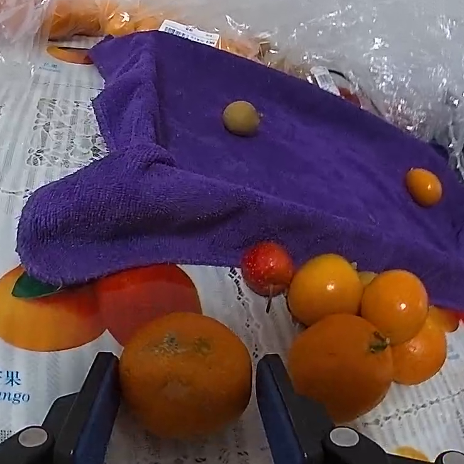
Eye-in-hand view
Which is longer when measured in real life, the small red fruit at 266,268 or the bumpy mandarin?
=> The bumpy mandarin
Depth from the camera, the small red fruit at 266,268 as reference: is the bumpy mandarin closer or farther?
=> Closer
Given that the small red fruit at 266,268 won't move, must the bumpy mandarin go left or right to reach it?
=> Right
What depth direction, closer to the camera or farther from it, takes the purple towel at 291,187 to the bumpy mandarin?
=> Closer
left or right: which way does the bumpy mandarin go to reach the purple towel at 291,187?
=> Right
